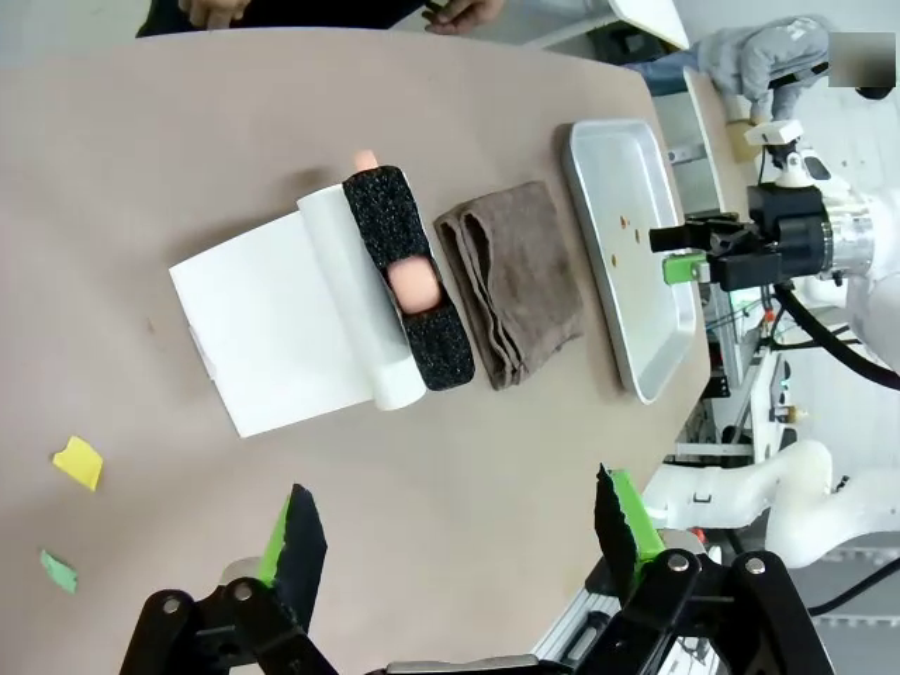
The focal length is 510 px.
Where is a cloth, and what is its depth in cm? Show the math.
Position in the image: (501, 242)
Endpoints: (487, 196), (545, 361)
Size in pixels = sqrt((545 - 487)^2 + (361 - 196)^2) = 175 px
Physical size ≈ 16.0 cm
Depth = focal length * physical size / size in pixels = 510 * 16.0 / 175 = 46.6 cm
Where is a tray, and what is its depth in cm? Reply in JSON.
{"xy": [613, 161], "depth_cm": 65.4}
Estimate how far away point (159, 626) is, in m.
0.08
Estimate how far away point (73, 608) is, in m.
0.19
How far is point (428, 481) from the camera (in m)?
0.38
